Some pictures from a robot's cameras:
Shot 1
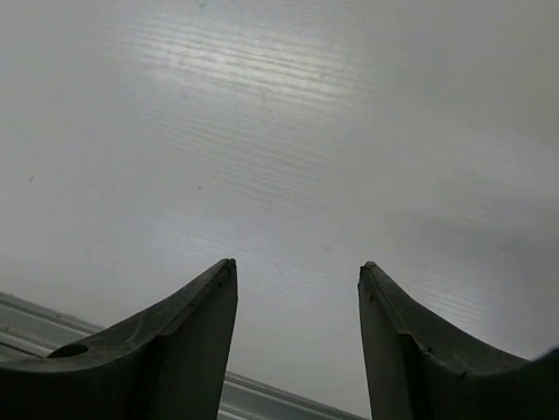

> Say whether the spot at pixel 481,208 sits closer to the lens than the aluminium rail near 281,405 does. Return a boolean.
True
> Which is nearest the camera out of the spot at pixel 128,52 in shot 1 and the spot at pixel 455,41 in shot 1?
That would be the spot at pixel 455,41 in shot 1.
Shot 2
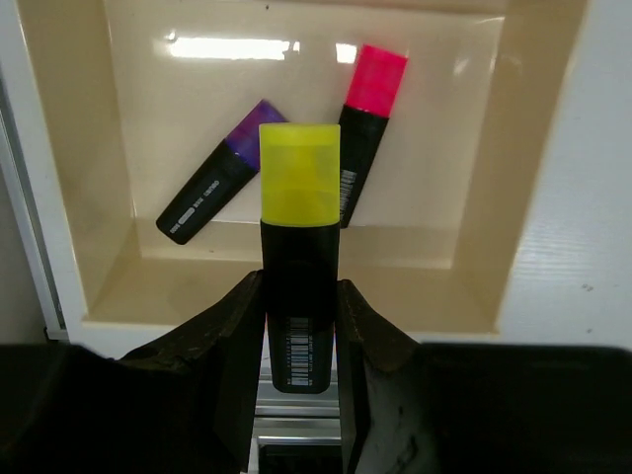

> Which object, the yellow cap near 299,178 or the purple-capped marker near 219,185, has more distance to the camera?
Probably the purple-capped marker.
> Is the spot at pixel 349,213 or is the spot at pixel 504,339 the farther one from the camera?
The spot at pixel 504,339 is more distant.
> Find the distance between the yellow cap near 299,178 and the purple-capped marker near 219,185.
12.4 cm or so.
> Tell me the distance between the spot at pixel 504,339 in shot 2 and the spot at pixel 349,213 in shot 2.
It's about 16.8 cm.
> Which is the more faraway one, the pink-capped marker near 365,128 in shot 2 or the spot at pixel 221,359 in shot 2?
The pink-capped marker near 365,128 in shot 2.
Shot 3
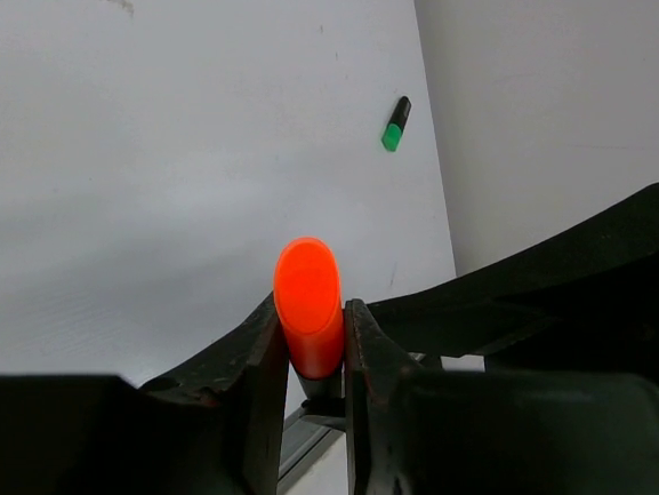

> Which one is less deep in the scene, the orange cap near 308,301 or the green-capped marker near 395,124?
The orange cap, by the look of it.
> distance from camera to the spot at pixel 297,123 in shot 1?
Maybe 28.9 cm.
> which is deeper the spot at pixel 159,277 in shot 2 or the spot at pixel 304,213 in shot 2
The spot at pixel 159,277 in shot 2, it's more distant.
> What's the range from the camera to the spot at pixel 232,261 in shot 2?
Maybe 26.5 cm.
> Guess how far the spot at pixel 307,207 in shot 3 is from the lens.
I'd estimate 49.4 cm.
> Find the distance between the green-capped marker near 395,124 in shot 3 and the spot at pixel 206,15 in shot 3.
Close to 32.2 cm.
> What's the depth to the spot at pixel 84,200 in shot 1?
Close to 35.5 cm.
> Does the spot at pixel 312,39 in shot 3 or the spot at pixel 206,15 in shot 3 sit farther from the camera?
I'd go with the spot at pixel 312,39 in shot 3.
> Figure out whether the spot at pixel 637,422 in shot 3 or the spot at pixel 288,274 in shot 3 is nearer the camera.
The spot at pixel 637,422 in shot 3, it seems.
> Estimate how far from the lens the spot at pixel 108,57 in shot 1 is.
Somewhere near 32.2 cm.
